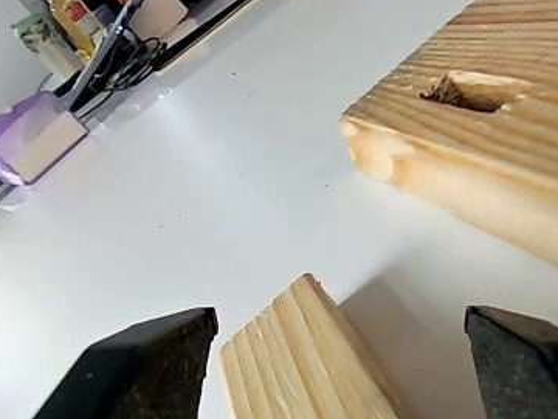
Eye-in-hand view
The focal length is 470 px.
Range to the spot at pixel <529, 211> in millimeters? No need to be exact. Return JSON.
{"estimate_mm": 135}
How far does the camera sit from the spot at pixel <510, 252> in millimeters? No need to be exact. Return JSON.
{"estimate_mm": 150}
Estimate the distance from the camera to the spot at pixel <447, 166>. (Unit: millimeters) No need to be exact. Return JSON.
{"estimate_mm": 165}
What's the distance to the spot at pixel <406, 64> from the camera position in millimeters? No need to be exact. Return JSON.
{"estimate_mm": 227}
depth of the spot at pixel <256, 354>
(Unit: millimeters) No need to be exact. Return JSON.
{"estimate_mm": 152}
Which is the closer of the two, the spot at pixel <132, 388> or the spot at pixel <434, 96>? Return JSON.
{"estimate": "spot at pixel <132, 388>"}
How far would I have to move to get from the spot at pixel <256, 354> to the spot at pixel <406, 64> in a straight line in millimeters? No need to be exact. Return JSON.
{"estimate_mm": 152}
